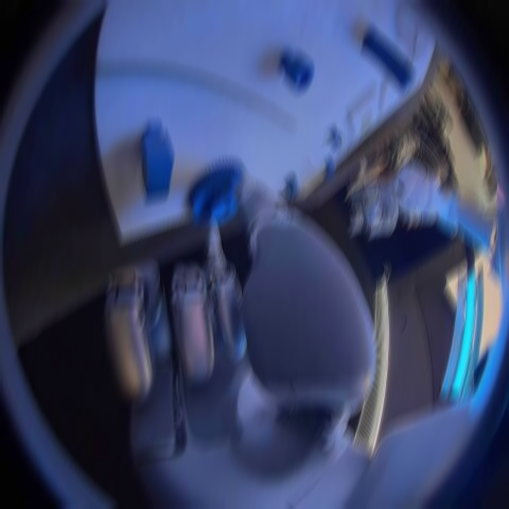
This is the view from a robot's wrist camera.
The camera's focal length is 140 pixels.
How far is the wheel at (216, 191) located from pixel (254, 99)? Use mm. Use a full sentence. distance from the wheel at (216, 191) to pixel (254, 99) is roughly 68 mm
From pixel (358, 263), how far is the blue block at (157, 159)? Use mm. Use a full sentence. Measured point to point, pixel (358, 263) and the blue block at (157, 159) are 2444 mm apart.
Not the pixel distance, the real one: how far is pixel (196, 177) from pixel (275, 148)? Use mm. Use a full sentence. distance from pixel (196, 177) to pixel (275, 148) is roughly 81 mm
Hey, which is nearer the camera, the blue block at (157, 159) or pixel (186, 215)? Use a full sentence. Between pixel (186, 215) and the blue block at (157, 159), the nearer to the camera turns out to be the blue block at (157, 159).
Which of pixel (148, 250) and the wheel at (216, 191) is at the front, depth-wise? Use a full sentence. In the depth comparison of pixel (148, 250) and the wheel at (216, 191), the closer one is the wheel at (216, 191).
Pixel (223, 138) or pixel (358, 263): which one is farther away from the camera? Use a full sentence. Between pixel (358, 263) and pixel (223, 138), the one that lies farther from the camera is pixel (358, 263).
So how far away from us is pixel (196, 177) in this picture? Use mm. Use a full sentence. Pixel (196, 177) appears at a camera distance of 104 mm.
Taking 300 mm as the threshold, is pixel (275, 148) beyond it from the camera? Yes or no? No
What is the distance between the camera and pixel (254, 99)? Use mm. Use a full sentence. Pixel (254, 99) has a depth from the camera of 71 mm.
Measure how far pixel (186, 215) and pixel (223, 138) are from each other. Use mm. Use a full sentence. The distance of pixel (186, 215) from pixel (223, 138) is about 79 mm.
